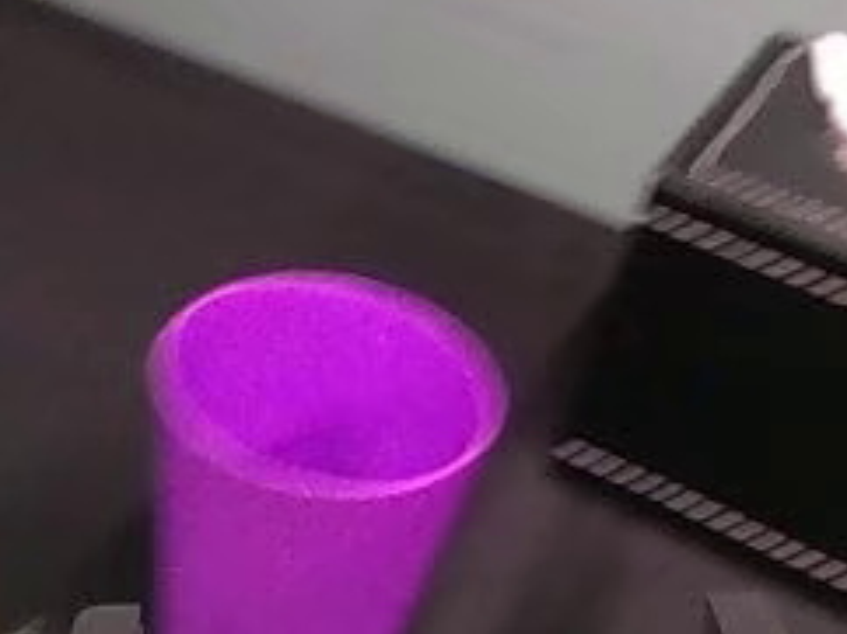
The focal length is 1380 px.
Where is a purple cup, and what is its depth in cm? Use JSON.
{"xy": [327, 408], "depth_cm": 29.5}
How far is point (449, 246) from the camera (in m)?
0.462
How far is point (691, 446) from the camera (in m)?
0.345
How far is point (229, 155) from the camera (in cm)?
49.0
